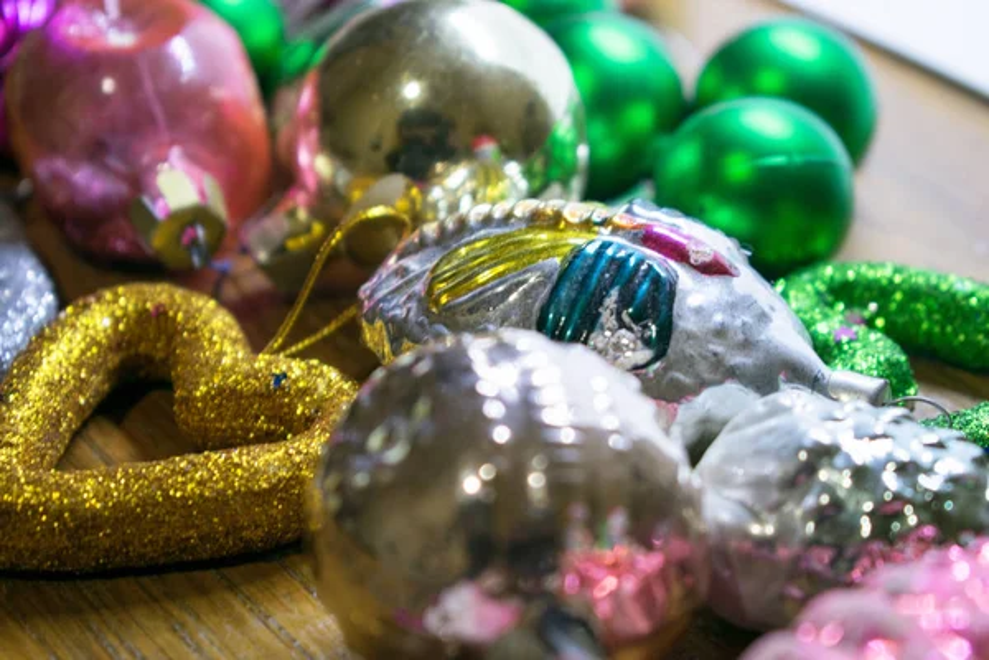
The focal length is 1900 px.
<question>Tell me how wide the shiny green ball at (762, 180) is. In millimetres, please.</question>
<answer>About 40 mm</answer>
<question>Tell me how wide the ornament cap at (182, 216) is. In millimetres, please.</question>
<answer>About 18 mm</answer>
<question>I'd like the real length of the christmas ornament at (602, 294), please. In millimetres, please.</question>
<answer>About 87 mm</answer>
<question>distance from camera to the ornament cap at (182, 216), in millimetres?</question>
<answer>About 375 mm</answer>
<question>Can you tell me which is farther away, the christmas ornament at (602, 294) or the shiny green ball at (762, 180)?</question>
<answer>The shiny green ball</answer>
